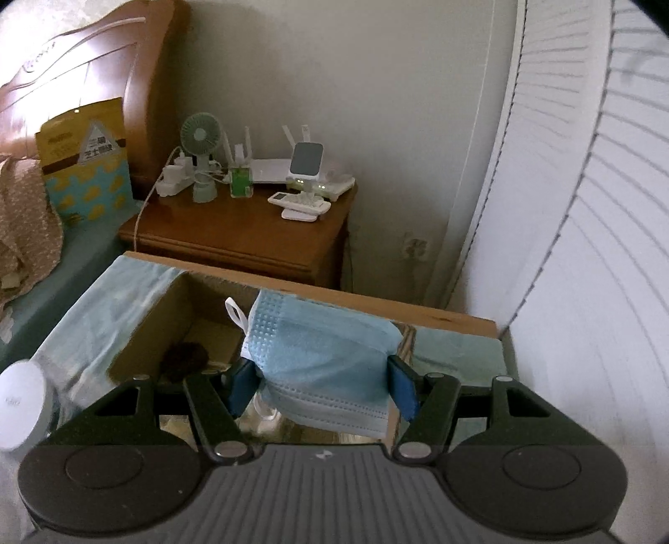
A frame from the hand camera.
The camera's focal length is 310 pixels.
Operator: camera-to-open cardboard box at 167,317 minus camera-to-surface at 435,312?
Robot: around -10 centimeters
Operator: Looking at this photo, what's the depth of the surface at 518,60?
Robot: around 44 centimeters
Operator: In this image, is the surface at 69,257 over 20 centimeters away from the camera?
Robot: yes
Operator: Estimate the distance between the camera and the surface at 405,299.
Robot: around 103 centimeters
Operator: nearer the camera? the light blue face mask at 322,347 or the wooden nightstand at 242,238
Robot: the light blue face mask
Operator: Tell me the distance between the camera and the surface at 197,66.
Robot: around 67 centimeters
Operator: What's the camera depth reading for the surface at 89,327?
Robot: around 31 centimeters
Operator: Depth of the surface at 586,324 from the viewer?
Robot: around 20 centimeters
